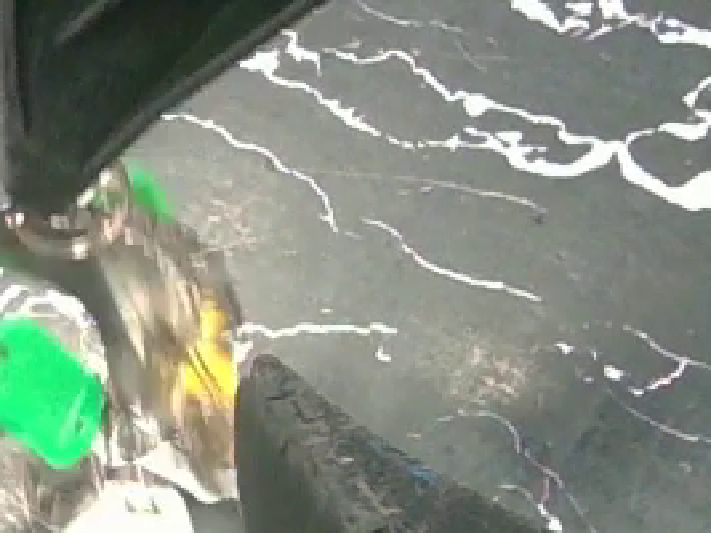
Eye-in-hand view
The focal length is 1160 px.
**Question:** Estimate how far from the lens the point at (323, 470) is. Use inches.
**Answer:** 4.1 in

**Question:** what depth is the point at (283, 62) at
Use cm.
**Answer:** 38.3 cm

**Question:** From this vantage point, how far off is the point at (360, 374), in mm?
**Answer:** 328 mm

